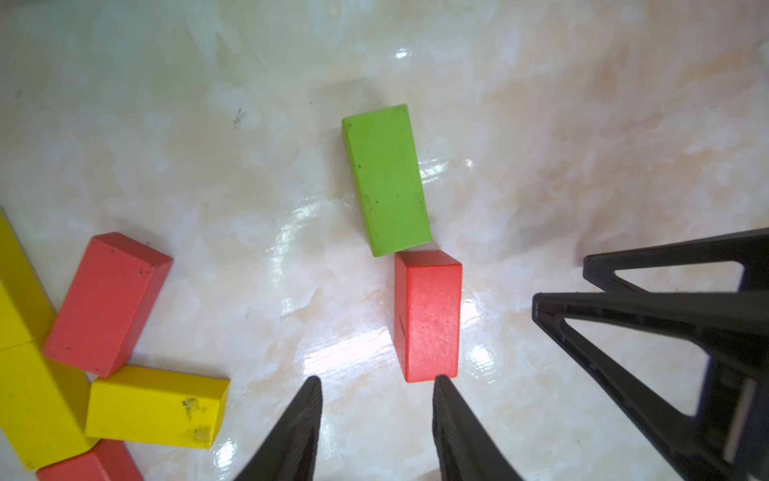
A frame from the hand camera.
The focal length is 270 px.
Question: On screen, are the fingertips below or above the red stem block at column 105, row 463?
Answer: above

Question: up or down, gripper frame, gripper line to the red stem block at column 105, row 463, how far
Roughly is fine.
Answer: down: 76 millimeters

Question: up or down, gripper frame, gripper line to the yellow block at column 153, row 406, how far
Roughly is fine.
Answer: down: 47 millimeters

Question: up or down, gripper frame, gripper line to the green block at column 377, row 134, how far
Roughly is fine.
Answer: up: 72 millimeters

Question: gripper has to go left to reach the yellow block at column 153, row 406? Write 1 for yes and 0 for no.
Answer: 1

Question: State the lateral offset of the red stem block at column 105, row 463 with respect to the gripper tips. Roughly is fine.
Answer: left: 144 millimeters

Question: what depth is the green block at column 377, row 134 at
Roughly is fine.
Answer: 117 millimeters

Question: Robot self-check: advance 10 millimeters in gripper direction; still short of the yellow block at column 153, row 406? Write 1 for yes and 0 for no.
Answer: 1

